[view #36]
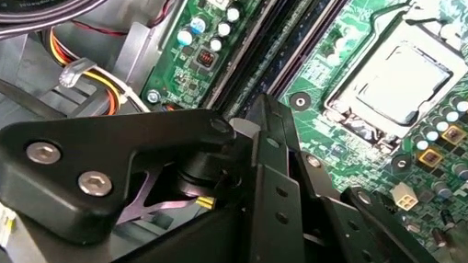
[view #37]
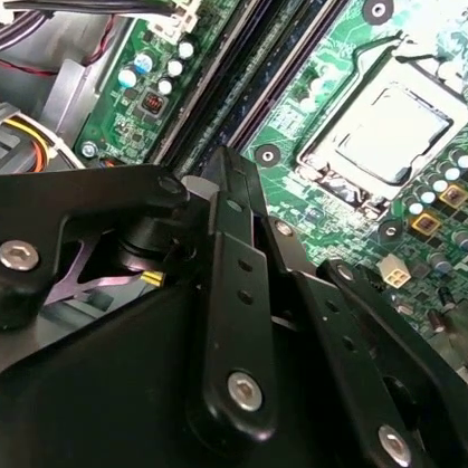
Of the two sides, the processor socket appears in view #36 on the right.
